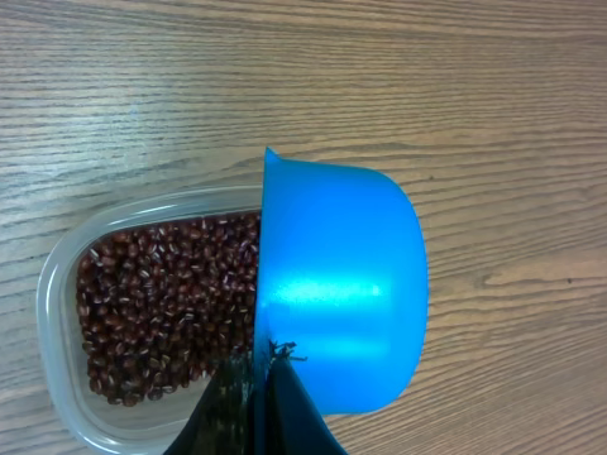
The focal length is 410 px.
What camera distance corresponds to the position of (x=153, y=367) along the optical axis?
0.21 meters

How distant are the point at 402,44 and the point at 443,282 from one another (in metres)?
0.19

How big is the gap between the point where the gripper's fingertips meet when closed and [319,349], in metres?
0.01

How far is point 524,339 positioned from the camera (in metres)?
0.40

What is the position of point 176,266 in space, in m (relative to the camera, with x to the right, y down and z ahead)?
(-0.064, 0.019, 0.202)

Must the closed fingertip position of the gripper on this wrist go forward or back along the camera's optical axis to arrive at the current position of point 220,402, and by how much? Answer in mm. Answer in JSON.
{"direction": "back", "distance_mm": 27}

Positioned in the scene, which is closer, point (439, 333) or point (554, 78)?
point (439, 333)

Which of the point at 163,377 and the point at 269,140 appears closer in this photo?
the point at 163,377

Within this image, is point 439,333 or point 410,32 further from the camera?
point 439,333

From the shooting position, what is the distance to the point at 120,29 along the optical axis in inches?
9.05

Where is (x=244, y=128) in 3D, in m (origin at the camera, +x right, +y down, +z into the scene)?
(-0.039, -0.065, 0.266)

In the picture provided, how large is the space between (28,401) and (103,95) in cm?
18.0

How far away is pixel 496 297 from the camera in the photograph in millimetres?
375

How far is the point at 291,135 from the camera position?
28.2 centimetres

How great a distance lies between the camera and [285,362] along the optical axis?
8.6 centimetres

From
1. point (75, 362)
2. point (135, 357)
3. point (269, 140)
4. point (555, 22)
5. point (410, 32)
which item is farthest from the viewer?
point (555, 22)

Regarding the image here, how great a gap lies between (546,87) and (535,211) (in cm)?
11.3

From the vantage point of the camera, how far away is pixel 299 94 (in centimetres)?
28.3

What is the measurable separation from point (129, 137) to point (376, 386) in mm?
200

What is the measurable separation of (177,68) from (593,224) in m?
0.42

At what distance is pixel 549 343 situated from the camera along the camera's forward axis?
1.346 ft

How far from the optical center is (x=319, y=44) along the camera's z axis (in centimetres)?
28.8

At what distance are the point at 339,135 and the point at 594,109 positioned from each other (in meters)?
0.29

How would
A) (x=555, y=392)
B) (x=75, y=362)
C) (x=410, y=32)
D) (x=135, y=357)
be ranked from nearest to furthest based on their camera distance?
(x=75, y=362) → (x=135, y=357) → (x=410, y=32) → (x=555, y=392)

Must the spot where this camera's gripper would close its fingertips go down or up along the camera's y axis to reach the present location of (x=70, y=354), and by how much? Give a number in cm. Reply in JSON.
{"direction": "down", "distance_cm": 1.9}

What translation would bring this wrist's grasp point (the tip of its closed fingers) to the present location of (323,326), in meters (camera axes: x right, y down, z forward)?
(0.014, -0.010, 0.006)

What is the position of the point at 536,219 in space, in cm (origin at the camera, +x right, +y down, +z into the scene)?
(21.2, -0.8, 39.4)
